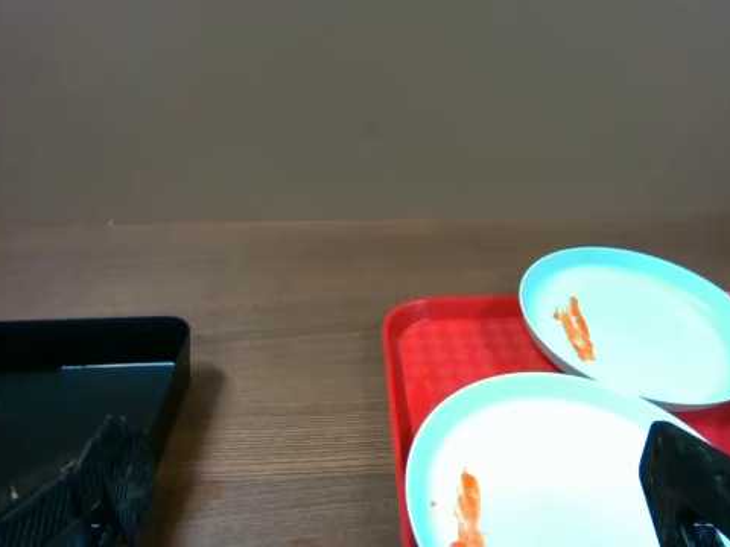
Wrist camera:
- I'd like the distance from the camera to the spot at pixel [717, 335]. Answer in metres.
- 0.376m
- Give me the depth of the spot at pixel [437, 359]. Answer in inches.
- 14.8in
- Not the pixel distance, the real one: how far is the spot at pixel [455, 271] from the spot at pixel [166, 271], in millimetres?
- 290mm
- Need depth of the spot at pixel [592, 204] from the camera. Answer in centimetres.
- 61.3cm
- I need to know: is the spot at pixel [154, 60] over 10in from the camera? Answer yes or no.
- yes
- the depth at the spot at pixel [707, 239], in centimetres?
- 55.9cm
